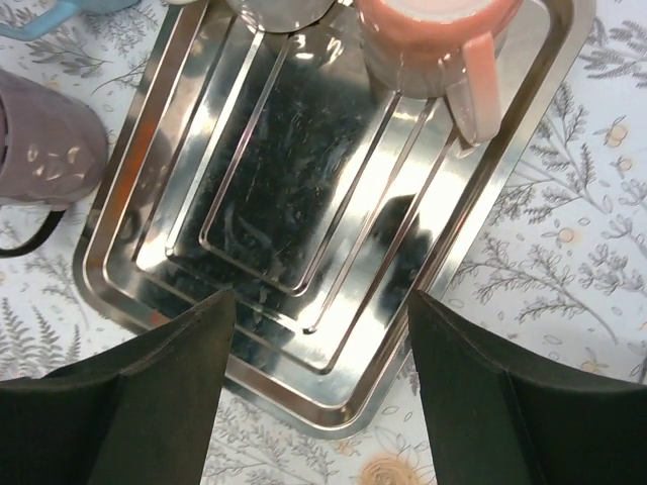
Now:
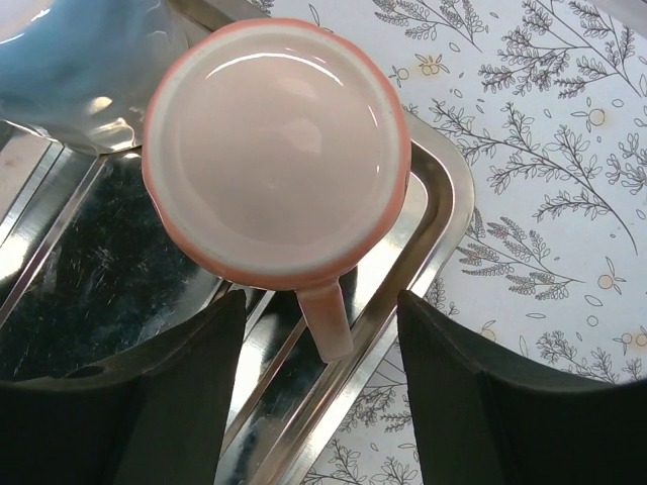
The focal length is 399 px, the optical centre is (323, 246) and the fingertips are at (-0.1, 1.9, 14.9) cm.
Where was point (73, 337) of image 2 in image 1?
[282, 169]
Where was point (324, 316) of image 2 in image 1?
[483, 71]
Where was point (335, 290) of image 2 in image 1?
[490, 42]
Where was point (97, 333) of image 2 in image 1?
[298, 164]
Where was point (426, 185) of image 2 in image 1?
[547, 8]
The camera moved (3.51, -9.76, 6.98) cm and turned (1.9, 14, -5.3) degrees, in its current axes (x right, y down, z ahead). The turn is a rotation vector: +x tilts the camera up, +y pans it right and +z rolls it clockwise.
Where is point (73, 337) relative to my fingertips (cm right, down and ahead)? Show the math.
Same point in image 1: (282, 169)
Lens distortion: small
Corrected for the turn = (282, 169) rotated by (-1.9, -14, 5.3) degrees = (187, 171)
Shift in y = 171 − 337 = -166 px
Pixels from centre = 171 − 246 = -75 px
Depth = (focal length × move down − pixels from centre × move ahead) ÷ shift = (399 × (-9.76) − (-75) × 6.98) ÷ (-166) = (-3894.24 − (-523.5)) ÷ (-166) = -3370.74 ÷ (-166) = 20.3 cm
Right of the camera ≈ -12.9 cm
Down from the camera ≈ 4.7 cm
From the fingertips = (right, down, depth) − fingertips = (-12.9, 4.7, 20.3) − (-0.1, 1.9, 14.9) = (-12.8, 2.8, 5.4) cm
Between the fingers? no
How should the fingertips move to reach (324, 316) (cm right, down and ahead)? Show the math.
Same point in image 1: (483, 71)
Lens distortion: small
Corrected for the turn = (483, 71) rotated by (-1.9, -14, 5.3) degrees = (390, 108)
Shift in y = 108 − 316 = -208 px
Pixels from centre = 108 − 246 = -138 px
Depth = (focal length × move down − pixels from centre × move ahead) ÷ shift = (399 × (-9.76) − (-138) × 6.98) ÷ (-208) = (-3894.24 − (-963.24)) ÷ (-208) = -2931 ÷ (-208) = 14.1 cm
Right of the camera = (x − centre x) × depth ÷ focal length = (324 − 323) × 14.1 ÷ 399 = 0.0 cm
Down from the camera = (y − centre y) × depth ÷ focal length = (316 − 246) × 14.1 ÷ 399 = 2.5 cm
From the fingertips = (right, down, depth) − fingertips = (0.0, 2.5, 14.1) − (-0.1, 1.9, 14.9) = (0.1, 0.6, -0.8) cm
Between the fingers? yes
